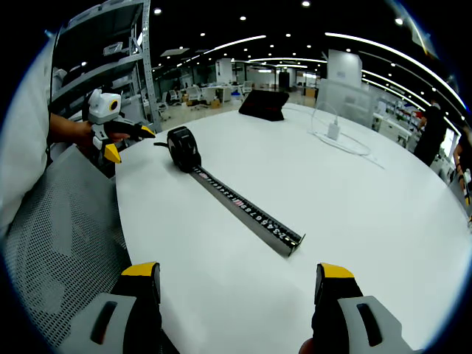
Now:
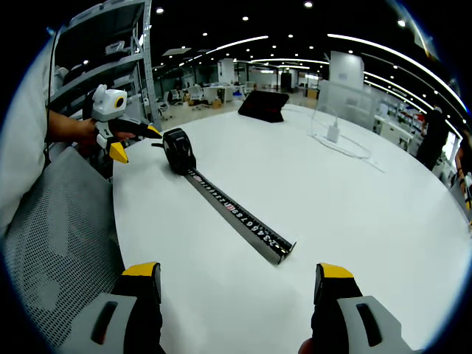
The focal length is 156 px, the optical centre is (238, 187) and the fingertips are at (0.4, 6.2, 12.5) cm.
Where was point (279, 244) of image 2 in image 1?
[288, 237]
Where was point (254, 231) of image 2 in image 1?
[264, 224]
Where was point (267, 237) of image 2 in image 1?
[276, 230]
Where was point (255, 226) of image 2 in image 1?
[264, 220]
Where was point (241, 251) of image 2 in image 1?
[244, 248]
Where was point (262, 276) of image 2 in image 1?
[263, 274]
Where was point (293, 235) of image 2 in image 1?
[300, 228]
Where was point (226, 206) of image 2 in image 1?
[234, 201]
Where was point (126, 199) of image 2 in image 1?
[131, 198]
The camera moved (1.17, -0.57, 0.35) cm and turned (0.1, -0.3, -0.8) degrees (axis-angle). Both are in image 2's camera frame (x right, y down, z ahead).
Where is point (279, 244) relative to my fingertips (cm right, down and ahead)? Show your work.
In image 1: (288, 237)
Lens distortion: small
With the camera's turn undone = (288, 237) rotated by (-0.1, 0.3, 0.8) degrees = (288, 238)
Disparity in x = 288 − 279 = 9 px, too small to triangulate
Depth ≈ 16.0 cm
Right of the camera ≈ 4.5 cm
Down from the camera ≈ 6.3 cm
Offset = (right, down, depth) − fingertips = (4.5, 6.3, 16.0) − (0.4, 6.2, 12.5) = (4.1, 0.1, 3.5) cm
Would the fingertips close on that exact spot? no
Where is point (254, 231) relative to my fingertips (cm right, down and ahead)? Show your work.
In image 1: (264, 224)
Lens distortion: small
With the camera's turn undone = (264, 224) rotated by (-0.1, 0.3, 0.8) degrees = (264, 225)
Disparity in x = 264 − 254 = 10 px
Pixels from centre = 264 − 238 = 26 px
Depth = (focal length × move right − pixels from centre × move ahead) ÷ disparity = (156 × 1.17 − 26 × 0.35) ÷ 10 = (182.52 − 9.1) ÷ 10 = 173.42 ÷ 10 = 17.3 cm
Right of the camera = (x − centre x) × depth ÷ focal length = (254 − 238) × 17.3 ÷ 156 = 1.8 cm
Down from the camera = (y − centre y) × depth ÷ focal length = (231 − 187) × 17.3 ÷ 156 = 4.9 cm
Offset = (right, down, depth) − fingertips = (1.8, 4.9, 17.3) − (0.4, 6.2, 12.5) = (1.4, -1.3, 4.8) cm
Would the fingertips close on that exact spot? no
